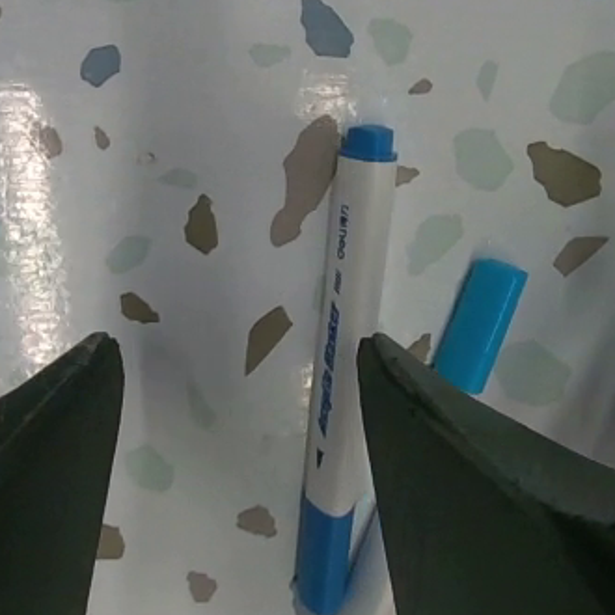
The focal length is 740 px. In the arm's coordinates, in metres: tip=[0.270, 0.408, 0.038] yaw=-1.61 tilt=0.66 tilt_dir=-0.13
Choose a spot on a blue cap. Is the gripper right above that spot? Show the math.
Blue cap: pixel (492, 289)
Going straight down, the gripper lands at: (230, 313)
Gap right in the picture: about 0.060 m
Gap up in the picture: about 0.007 m
Picture right, in the arm's axes = (cos(yaw), sin(yaw)) = (cos(-1.61), sin(-1.61)) = (-0.039, -0.999)
Picture up, in the arm's axes = (-sin(yaw), cos(yaw)) = (0.999, -0.039)
Move = gap right * picture right + gap up * picture up = 0.060 * (-0.039, -0.999) + 0.007 * (0.999, -0.039) = (0.005, -0.060) m
Goal = tip + move = (0.270, 0.408) + (0.005, -0.060) = (0.275, 0.348) m
Length of the move = sqrt(0.005^2 + (-0.060)^2) = 0.060 m
Lined up (within 0.02 m)? 0.060 >= 0.02, so no
